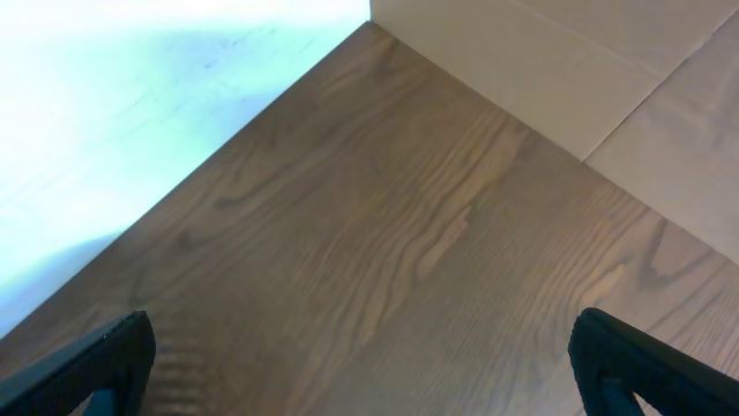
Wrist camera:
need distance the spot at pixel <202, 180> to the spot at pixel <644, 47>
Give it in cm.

Approximately 55.5 cm.

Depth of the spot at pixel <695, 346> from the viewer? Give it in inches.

Approximately 16.9 in.

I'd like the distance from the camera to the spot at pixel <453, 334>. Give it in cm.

Approximately 45.4 cm.

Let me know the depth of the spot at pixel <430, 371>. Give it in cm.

Approximately 44.2 cm.

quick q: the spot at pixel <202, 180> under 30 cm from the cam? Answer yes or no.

No.

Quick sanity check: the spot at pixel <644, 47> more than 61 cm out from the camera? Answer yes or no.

No.

